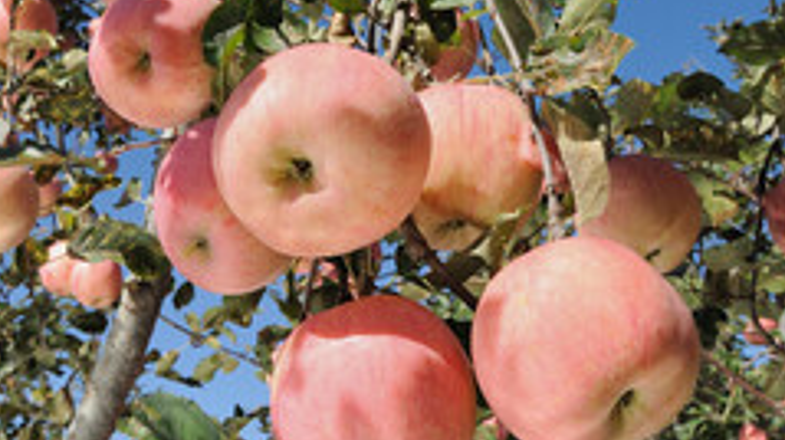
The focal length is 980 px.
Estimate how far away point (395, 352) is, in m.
0.40
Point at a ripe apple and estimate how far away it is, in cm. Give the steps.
Pixel: (583, 349)
Endpoints: (477, 307), (691, 392)
Apparent span = √((691 − 477)² + (392 − 307)²) = 230 px
True span ≈ 8.9 cm
Distance from the camera = focal length × true span ÷ apparent span = 980 × 8.9 ÷ 230 = 37.9 cm
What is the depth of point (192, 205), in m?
0.46
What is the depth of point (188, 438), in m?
0.52
